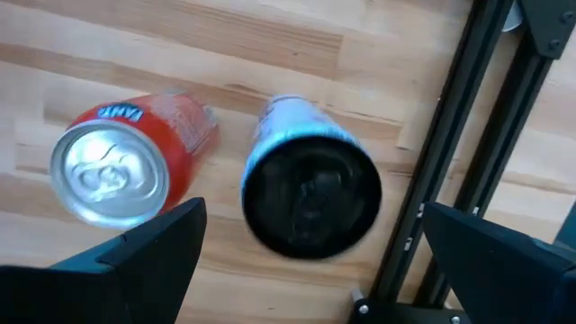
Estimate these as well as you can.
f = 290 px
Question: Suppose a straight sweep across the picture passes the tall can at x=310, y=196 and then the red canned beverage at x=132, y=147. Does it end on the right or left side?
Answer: left

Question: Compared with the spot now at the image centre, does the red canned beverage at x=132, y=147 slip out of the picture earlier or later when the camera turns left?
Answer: later

